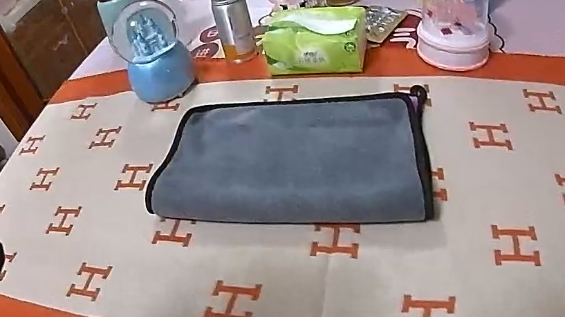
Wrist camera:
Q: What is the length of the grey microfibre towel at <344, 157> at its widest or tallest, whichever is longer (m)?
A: about 0.302 metres
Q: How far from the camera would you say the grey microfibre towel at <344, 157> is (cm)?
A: about 45.8 centimetres
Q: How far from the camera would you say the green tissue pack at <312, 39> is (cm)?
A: about 53.6 centimetres
